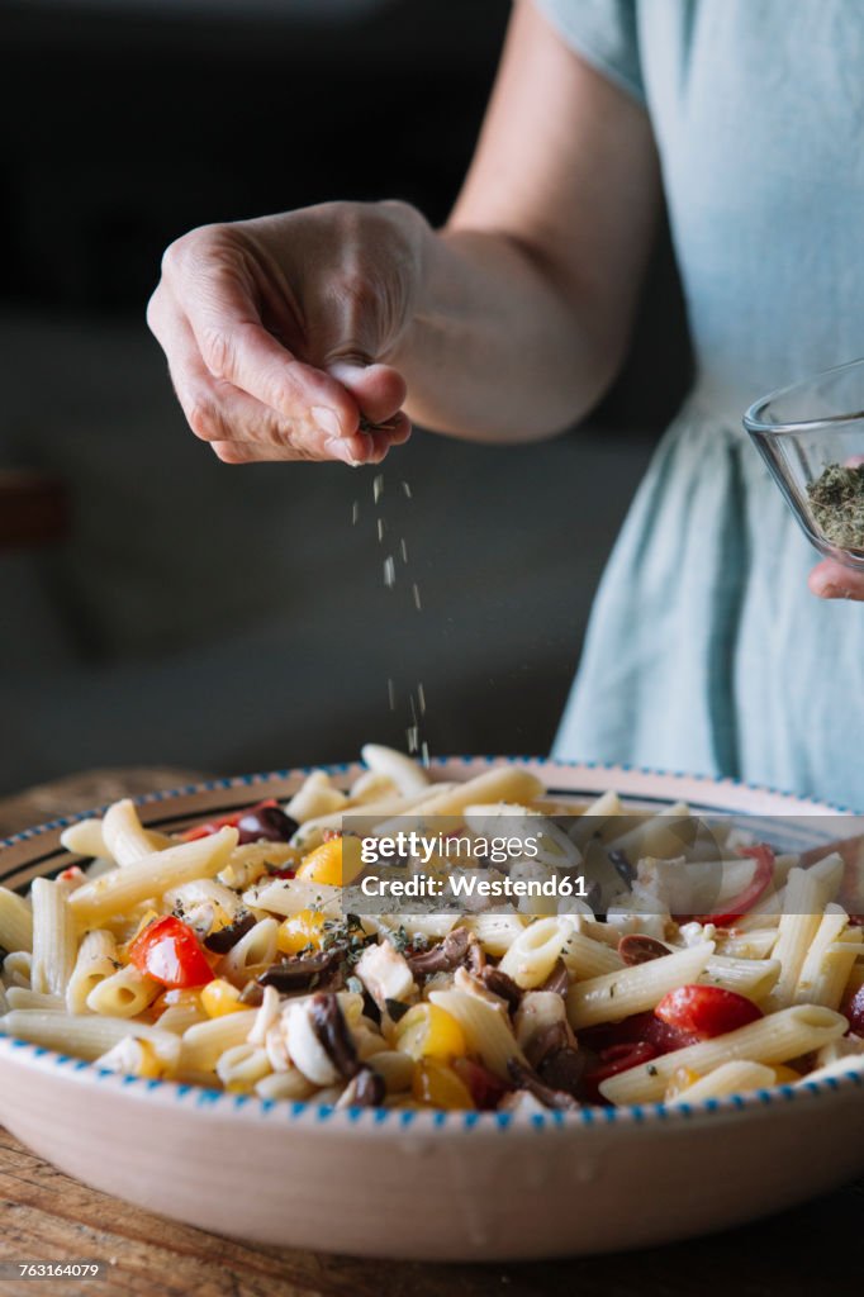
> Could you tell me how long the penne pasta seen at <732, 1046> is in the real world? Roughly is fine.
5 centimetres.
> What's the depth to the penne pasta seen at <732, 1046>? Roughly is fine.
44 centimetres.
